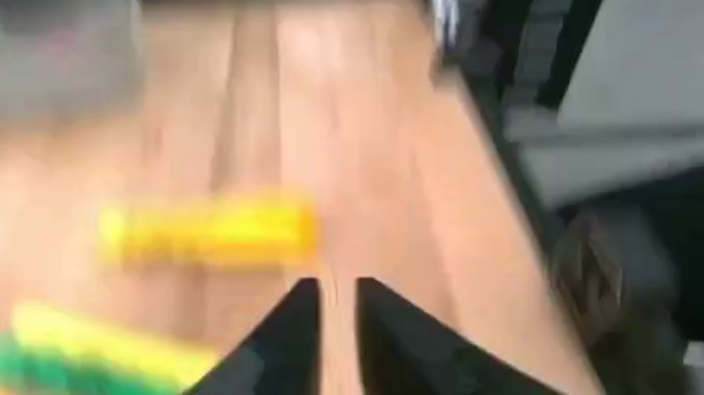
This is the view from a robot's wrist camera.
How far is the fingertip position from the chunky orange-yellow marker seen at x=243, y=232?
Answer:
221mm.
